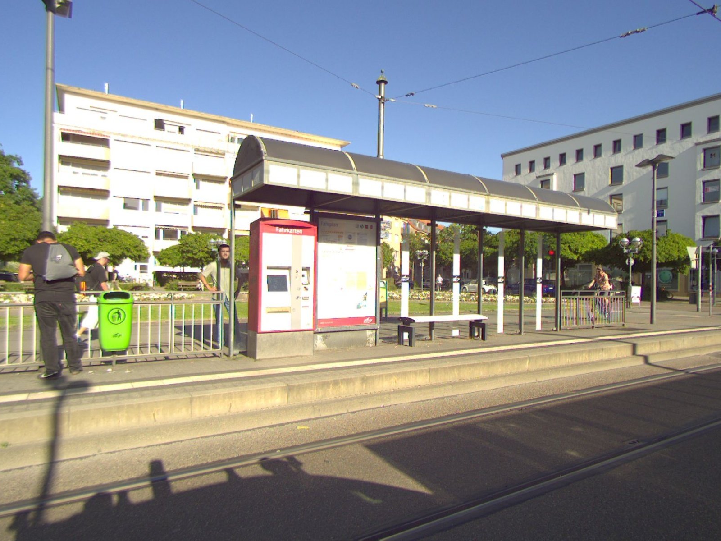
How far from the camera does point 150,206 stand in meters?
45.8

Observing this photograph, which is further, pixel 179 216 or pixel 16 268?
pixel 179 216

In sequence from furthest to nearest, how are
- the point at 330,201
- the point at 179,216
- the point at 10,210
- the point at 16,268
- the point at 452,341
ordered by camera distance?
the point at 179,216
the point at 10,210
the point at 452,341
the point at 330,201
the point at 16,268

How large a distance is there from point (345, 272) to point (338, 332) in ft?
3.21

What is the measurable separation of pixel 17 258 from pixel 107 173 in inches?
1785

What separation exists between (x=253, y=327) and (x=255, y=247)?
109cm

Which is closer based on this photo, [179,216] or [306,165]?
[306,165]

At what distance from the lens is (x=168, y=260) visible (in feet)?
129

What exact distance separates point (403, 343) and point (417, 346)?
0.47 metres

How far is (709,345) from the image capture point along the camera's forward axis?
32.6 feet

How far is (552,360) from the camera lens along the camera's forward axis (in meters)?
7.21

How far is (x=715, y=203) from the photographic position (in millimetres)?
41377

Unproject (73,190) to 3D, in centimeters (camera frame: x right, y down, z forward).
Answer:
(-2785, -743, 4218)

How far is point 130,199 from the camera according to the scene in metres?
49.5

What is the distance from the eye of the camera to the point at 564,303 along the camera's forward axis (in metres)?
23.6

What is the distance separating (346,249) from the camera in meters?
7.51

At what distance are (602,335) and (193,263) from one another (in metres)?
36.7

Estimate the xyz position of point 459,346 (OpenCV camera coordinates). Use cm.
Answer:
(161, 119, 730)

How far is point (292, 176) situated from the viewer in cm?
553

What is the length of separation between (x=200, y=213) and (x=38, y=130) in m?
44.5

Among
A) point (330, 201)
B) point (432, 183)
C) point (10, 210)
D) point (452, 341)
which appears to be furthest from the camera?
point (10, 210)

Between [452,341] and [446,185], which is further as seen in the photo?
[452,341]

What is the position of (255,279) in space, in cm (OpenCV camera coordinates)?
(-147, 12, 612)
